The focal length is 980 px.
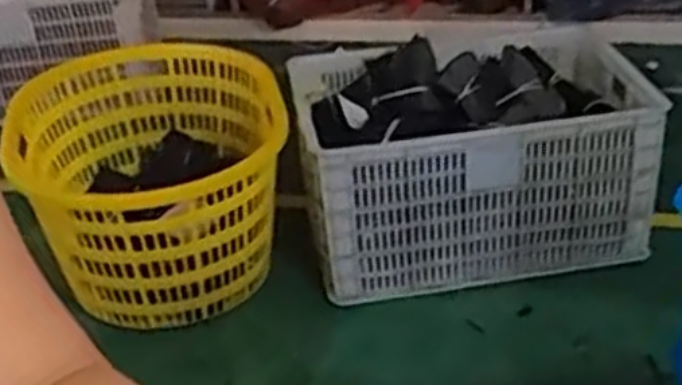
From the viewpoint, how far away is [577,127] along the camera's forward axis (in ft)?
5.519

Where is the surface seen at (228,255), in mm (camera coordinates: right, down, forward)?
(-191, 106, 1664)

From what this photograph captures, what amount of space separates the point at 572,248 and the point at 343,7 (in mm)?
1372

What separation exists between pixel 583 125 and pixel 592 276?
274 mm

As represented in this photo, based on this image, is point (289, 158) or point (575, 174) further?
point (289, 158)

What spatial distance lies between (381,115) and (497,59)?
0.253 m

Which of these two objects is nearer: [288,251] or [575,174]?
[575,174]

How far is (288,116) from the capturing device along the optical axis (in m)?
1.865

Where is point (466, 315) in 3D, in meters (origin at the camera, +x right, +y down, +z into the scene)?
(0.226, 0.222, 1.744)

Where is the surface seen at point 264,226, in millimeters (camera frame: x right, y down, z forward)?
(-137, 62, 1764)

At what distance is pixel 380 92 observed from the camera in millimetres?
1965

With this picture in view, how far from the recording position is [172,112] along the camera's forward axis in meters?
2.056

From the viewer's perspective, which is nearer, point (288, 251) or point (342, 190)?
point (342, 190)

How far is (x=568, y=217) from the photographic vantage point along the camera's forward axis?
1.736 m

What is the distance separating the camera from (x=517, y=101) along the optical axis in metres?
1.736

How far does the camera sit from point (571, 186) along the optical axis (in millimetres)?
1704

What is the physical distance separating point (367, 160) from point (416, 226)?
15.9 centimetres

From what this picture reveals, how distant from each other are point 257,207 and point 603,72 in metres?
0.726

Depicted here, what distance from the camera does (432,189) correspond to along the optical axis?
5.427ft

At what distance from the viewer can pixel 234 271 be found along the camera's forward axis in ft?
5.508

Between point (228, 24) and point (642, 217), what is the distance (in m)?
1.508
